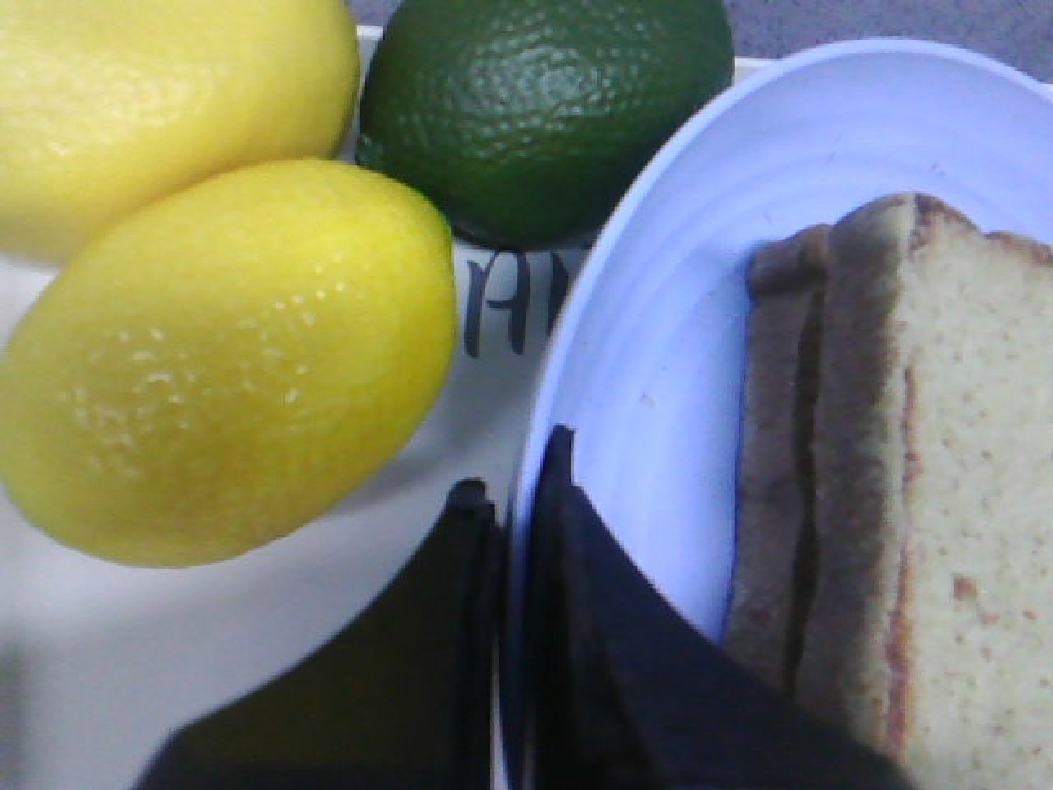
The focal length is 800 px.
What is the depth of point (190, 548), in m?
0.123
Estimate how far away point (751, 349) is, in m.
0.191
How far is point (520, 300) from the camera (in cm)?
20.0
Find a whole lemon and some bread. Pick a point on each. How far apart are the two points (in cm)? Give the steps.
Whole lemon: at (232, 357), depth ≈ 11.9 cm
Bread: at (927, 657), depth ≈ 13.0 cm
Difference in the image plane ≈ 11.7 cm
Depth difference = 13.0 - 11.9 = 1.1 cm
Distance = sqrt(difference in the image plane^2 + depth difference^2) = sqrt(11.7^2 + 1.1^2) = 11.8 cm
